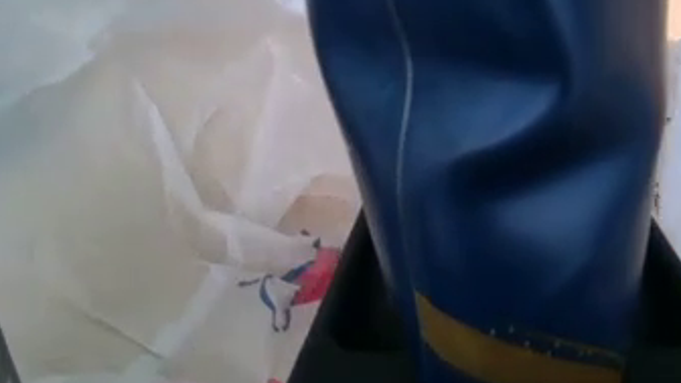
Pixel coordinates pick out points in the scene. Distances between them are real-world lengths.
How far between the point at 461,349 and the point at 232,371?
16.3 cm

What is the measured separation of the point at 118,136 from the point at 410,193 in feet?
0.758

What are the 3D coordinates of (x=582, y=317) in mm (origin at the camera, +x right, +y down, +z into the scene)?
(24, 13, 63)

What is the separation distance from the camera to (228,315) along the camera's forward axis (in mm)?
239

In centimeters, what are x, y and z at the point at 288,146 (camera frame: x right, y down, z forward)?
(-2.1, -1.9, 28.4)

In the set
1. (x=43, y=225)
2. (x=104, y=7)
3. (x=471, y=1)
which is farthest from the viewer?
(x=43, y=225)

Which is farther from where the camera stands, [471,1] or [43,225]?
[43,225]

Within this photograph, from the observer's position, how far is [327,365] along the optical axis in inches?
3.11

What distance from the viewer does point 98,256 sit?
25.0cm

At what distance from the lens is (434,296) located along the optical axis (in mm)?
65

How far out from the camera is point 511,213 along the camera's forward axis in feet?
0.191

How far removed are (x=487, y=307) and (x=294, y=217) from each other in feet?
0.705

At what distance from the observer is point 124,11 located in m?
0.206

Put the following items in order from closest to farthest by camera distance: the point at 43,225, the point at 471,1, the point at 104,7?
the point at 471,1
the point at 104,7
the point at 43,225

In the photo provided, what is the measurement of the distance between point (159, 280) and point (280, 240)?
0.151ft

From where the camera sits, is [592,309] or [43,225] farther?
[43,225]

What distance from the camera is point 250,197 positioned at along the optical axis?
0.280 m

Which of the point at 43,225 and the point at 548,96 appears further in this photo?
the point at 43,225

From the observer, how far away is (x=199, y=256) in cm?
25.8

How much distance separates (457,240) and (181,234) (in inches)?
8.39

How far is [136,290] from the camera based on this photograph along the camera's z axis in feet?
0.803

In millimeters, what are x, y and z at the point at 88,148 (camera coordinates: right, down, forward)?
(-93, -16, 265)
